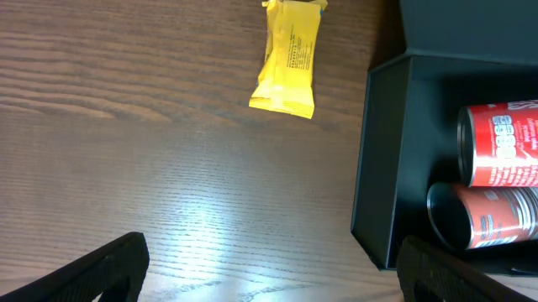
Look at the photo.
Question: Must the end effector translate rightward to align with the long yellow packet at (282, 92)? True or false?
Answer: true

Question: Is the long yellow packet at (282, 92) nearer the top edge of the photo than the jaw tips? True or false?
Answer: true

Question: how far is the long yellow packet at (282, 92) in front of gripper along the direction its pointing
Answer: 7.7 in

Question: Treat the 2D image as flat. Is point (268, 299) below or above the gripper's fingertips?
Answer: below

